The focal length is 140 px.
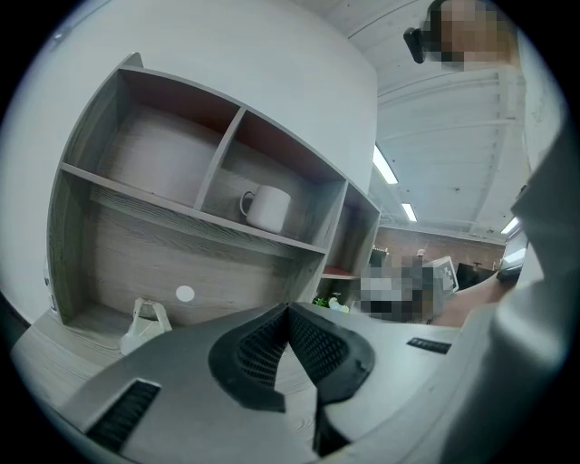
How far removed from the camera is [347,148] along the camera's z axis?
55.2 cm

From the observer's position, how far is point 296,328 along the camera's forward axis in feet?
0.282

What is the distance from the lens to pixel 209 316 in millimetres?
337

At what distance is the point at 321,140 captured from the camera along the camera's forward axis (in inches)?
18.37

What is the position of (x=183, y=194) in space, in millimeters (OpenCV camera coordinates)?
(-257, -90, 271)

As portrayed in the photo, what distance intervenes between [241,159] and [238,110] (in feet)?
0.482

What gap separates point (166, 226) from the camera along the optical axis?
10.00 inches

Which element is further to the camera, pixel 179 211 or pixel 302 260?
pixel 302 260

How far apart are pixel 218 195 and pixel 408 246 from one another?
4.214 metres

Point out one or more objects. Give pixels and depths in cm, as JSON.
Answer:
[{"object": "cup", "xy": [268, 207], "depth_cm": 28.9}]

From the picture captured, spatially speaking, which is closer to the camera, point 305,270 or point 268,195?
point 268,195

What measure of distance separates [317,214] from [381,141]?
2168 mm

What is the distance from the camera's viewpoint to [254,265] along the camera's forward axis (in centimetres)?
39.3

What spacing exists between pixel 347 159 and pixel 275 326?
2.216ft

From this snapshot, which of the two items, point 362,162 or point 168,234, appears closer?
point 168,234

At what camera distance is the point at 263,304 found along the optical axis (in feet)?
1.406

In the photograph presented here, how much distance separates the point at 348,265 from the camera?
56.6cm

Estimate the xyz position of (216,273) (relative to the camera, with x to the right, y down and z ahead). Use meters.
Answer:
(-0.206, 0.114, 0.338)
